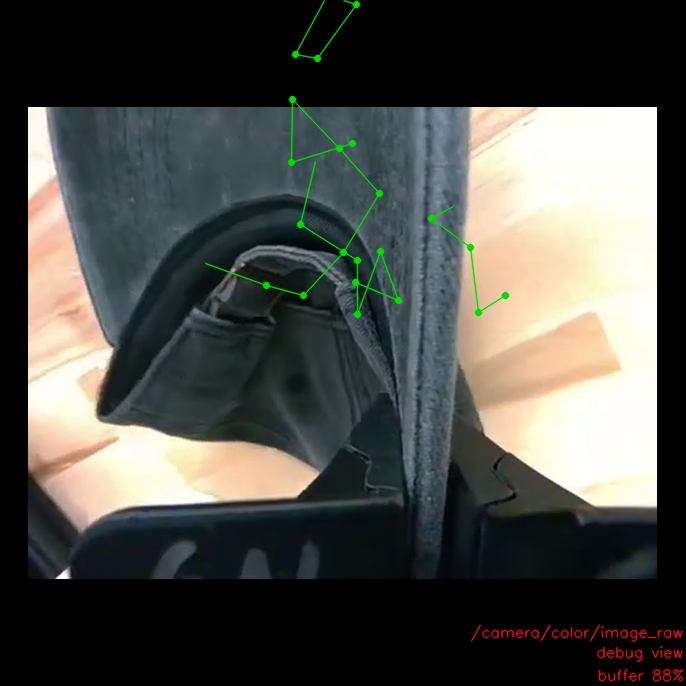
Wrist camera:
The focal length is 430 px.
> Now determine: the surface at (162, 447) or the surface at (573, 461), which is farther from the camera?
surface at (162, 447)
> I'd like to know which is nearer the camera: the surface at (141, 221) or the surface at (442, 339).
surface at (442, 339)
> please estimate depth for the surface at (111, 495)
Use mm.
289
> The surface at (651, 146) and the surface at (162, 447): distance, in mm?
295
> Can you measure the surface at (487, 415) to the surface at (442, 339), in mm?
162
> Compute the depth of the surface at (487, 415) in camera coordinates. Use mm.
213
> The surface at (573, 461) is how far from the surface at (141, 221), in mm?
237
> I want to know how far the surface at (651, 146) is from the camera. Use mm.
161
